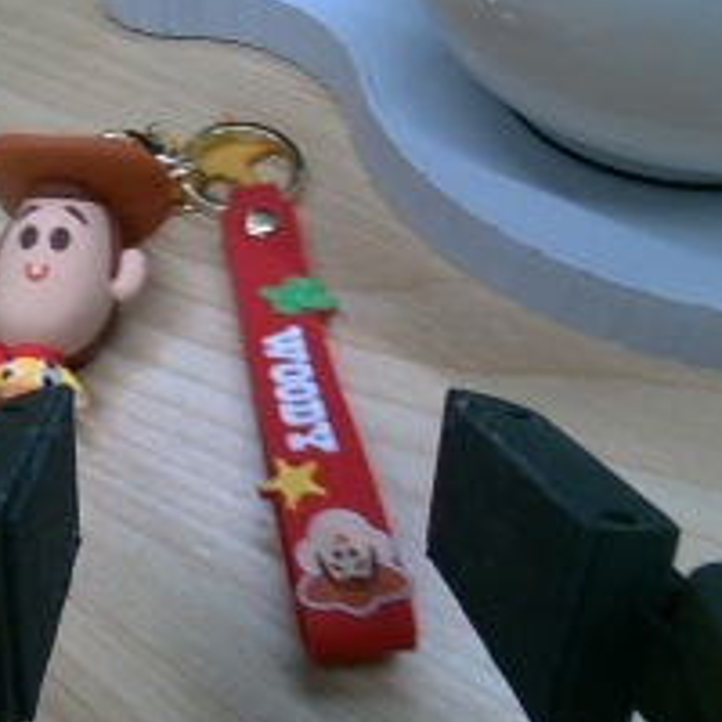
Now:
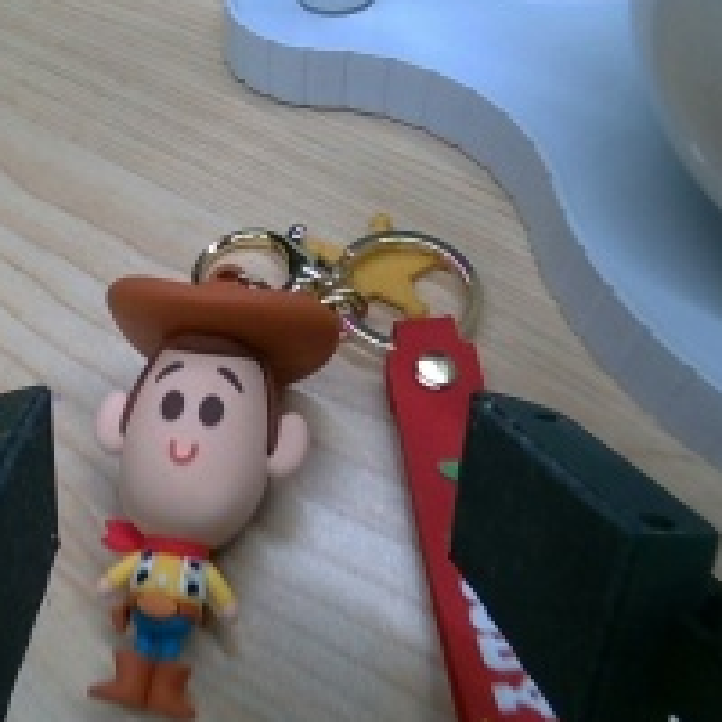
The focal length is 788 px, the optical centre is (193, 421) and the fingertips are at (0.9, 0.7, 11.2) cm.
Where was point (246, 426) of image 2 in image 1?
[91, 252]
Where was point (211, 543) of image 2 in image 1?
[64, 350]
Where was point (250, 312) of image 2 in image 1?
[90, 155]
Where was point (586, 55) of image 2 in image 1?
out of view
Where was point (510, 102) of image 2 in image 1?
[329, 17]
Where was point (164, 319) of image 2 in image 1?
[23, 171]
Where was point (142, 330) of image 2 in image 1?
[7, 184]
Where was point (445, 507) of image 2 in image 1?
[262, 322]
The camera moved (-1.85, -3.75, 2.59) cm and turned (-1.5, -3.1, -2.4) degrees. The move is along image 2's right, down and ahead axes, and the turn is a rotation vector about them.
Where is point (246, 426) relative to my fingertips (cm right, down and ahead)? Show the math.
Same point in image 1: (91, 252)
Lens distortion: small
Without the rotation = (91, 252) rotated by (1.5, 3.1, 2.4) degrees = (141, 228)
Parallax in y = 228 - 426 = -198 px
Pixels from centre = 228 - 421 = -193 px
Depth = (focal length * move down - pixels from centre * move ahead) / parallax = (788 * (-3.75) - (-193) * 2.59) / (-198) = (-2955 - (-499.87)) / (-198) = -2455.13 / (-198) = 12.4 cm
Right of the camera = (x - centre x) * depth / focal length = (246 - 193) * 12.4 / 788 = 0.8 cm
Down from the camera = (y - centre y) * depth / focal length = (426 - 421) * 12.4 / 788 = 0.1 cm
Offset = (right, down, depth) - fingertips = (0.8, 0.1, 12.4) - (0.9, 0.7, 11.2) = (-0.1, -0.6, 1.2) cm
Would the fingertips close on that exact spot? maybe
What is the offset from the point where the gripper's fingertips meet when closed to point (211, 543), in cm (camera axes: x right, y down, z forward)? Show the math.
Same point in image 1: (64, 350)
Lens distortion: small
Without the rotation = (64, 350) rotated by (1.5, 3.1, 2.4) degrees = (111, 325)
Parallax in y = 325 - 543 = -218 px
Pixels from centre = 325 - 421 = -96 px
Depth = (focal length * move down - pixels from centre * move ahead) / parallax = (788 * (-3.75) - (-96) * 2.59) / (-218) = (-2955 - (-248.64)) / (-218) = -2706.36 / (-218) = 12.4 cm
Right of the camera = (x - centre x) * depth / focal length = (211 - 193) * 12.4 / 788 = 0.3 cm
Down from the camera = (y - centre y) * depth / focal length = (543 - 421) * 12.4 / 788 = 1.9 cm
Offset = (right, down, depth) - fingertips = (0.3, 1.9, 12.4) - (0.9, 0.7, 11.2) = (-0.6, 1.2, 1.2) cm
Would the fingertips close on that exact spot? maybe
